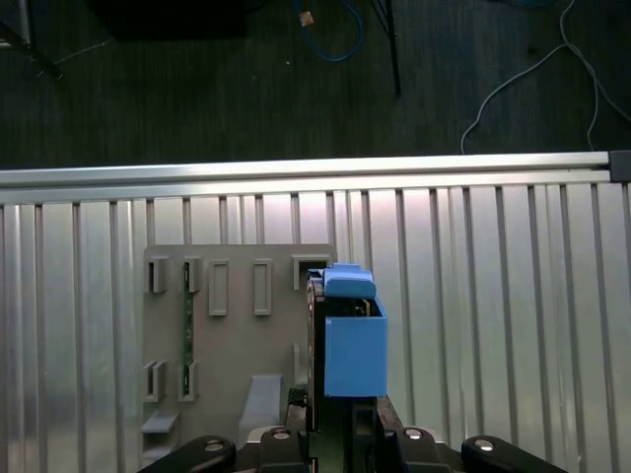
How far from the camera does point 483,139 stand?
1.30 meters

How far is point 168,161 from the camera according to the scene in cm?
122.6

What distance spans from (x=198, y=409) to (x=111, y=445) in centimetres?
10.2

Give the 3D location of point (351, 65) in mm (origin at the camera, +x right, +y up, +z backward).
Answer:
(117, 579, -1278)

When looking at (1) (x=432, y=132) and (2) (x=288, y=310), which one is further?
(1) (x=432, y=132)

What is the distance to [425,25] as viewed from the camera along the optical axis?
1304 mm

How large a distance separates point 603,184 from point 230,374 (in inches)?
19.13

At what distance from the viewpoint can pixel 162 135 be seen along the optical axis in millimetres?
1229

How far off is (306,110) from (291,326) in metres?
0.98

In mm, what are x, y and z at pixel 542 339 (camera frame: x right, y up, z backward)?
(264, -114, -449)

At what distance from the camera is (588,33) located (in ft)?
4.43

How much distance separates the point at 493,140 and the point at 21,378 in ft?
4.48

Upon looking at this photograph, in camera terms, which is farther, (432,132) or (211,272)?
(432,132)

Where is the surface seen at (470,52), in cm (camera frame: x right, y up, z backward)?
(52.6, 64.1, -131.2)

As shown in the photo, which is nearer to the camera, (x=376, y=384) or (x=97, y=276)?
(x=376, y=384)

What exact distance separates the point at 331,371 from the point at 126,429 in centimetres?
40.0

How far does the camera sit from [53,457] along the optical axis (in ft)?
1.34

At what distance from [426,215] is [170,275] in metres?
0.29

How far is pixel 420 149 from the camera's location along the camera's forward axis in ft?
4.20

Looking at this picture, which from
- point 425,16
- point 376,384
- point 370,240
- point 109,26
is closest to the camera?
point 376,384

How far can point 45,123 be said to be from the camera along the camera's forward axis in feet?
3.97

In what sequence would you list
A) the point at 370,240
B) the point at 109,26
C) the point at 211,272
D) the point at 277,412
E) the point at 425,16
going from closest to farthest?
the point at 277,412
the point at 211,272
the point at 370,240
the point at 109,26
the point at 425,16

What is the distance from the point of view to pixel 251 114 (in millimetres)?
1249
